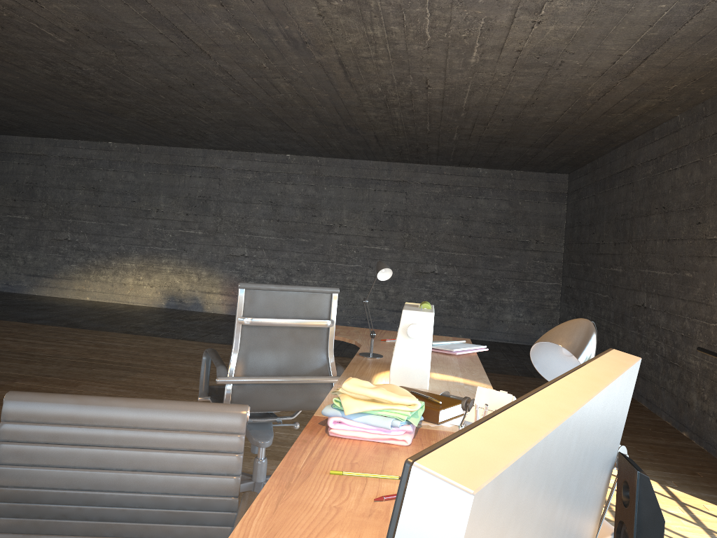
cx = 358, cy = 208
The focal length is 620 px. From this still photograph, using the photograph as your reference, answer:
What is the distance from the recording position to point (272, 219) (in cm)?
979

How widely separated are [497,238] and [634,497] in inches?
353

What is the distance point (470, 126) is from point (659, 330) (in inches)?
103

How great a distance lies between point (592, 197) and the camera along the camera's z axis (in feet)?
25.7

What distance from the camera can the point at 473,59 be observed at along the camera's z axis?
4185mm

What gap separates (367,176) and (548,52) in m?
5.88

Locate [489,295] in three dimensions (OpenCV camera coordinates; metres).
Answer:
(1.98, 1.31, 9.33)

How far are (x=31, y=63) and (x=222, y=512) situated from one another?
515 cm

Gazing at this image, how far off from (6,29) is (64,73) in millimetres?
1228

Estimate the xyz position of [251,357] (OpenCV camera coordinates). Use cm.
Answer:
(-44, 61, 254)

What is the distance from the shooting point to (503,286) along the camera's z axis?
30.6ft

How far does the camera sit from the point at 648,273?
561 cm

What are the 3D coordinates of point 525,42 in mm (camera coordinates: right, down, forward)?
(1016, -1012, 3759)

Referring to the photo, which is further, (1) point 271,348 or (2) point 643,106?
(2) point 643,106

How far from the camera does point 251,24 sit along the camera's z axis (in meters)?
3.85

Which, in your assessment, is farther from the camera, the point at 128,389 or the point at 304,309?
the point at 128,389

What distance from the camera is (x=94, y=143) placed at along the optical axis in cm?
1020

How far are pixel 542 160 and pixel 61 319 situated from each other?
6.59 m

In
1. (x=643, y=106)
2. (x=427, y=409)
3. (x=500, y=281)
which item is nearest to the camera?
(x=427, y=409)

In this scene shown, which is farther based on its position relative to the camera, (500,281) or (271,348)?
(500,281)

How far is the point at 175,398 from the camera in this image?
4.40 meters

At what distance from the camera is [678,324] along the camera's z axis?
4862mm

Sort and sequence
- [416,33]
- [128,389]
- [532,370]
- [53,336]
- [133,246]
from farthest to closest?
[133,246]
[532,370]
[53,336]
[128,389]
[416,33]
